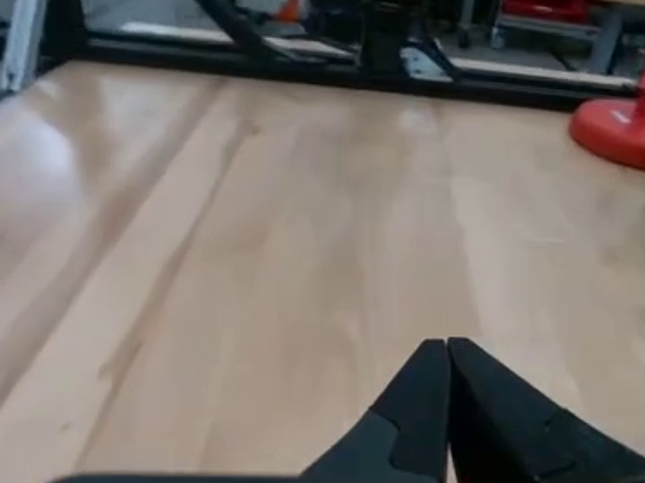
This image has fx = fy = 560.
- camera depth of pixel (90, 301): 12.8 inches
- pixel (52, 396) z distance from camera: 10.5 inches
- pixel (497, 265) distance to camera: 14.6 inches
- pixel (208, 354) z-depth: 11.5 inches
